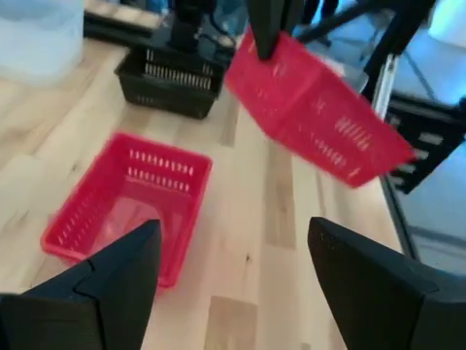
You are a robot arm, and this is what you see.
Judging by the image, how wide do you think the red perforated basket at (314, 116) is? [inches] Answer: I'd put it at 2.1 in.
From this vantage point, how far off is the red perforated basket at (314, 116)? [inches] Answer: About 8.2 in.
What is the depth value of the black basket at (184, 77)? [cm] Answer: Looks like 54.9 cm.
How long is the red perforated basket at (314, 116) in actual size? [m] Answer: About 0.147 m, I think.
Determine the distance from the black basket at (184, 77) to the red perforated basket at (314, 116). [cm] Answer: Looks like 38.2 cm.
